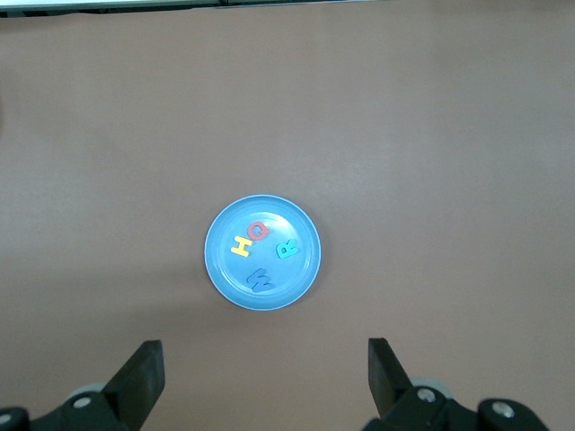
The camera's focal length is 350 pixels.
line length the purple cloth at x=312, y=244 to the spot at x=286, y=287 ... not in frame
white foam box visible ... no
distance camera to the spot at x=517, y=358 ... 61.8 cm
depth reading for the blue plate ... 60.6 cm
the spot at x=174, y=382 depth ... 61.1 cm
